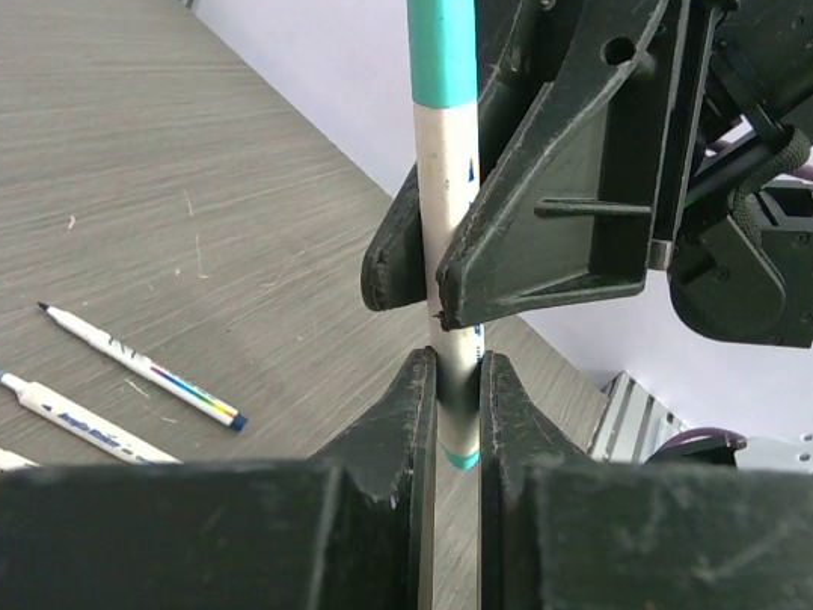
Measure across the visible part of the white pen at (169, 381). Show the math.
Physical span ≈ 13.5 cm
Opposite edges: (38, 304), (243, 425)
Apparent span = √((243 − 38)² + (425 − 304)²) = 238 px
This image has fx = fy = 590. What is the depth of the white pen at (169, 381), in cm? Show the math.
Depth = focal length × physical span ÷ apparent span = 590 × 13.5 ÷ 238 = 33.5 cm
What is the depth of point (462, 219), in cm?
12.1
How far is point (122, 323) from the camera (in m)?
0.36
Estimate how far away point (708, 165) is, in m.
0.24
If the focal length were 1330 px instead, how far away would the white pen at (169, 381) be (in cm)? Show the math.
Depth = focal length × physical span ÷ apparent span = 1330 × 13.5 ÷ 238 = 75.4 cm
